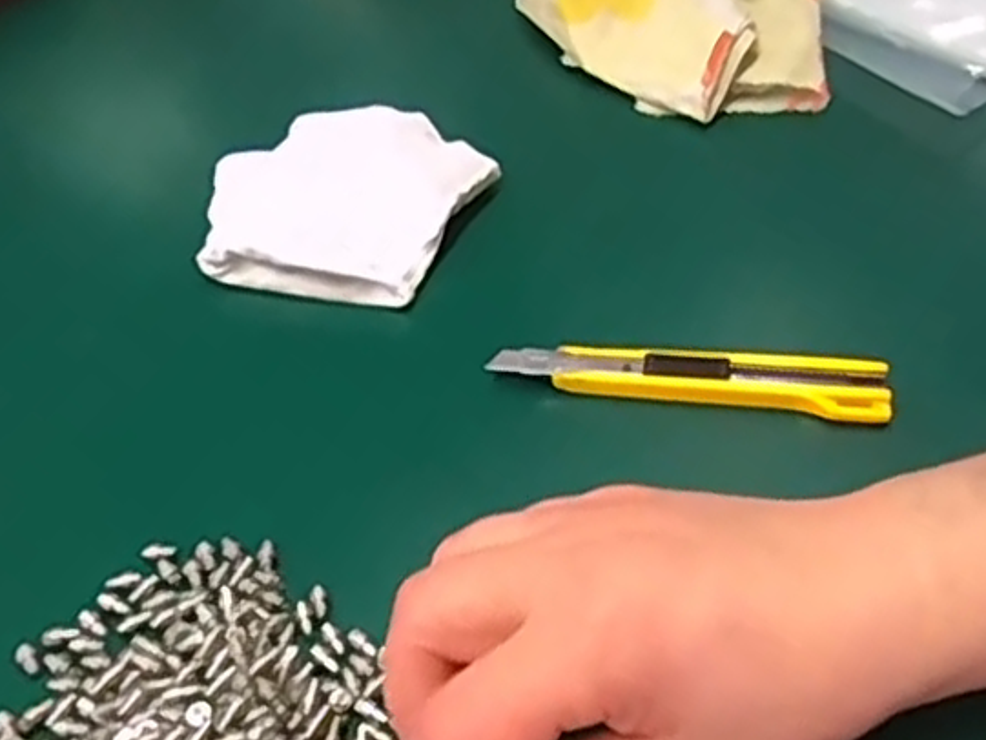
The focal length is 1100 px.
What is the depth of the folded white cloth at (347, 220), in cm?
44.4
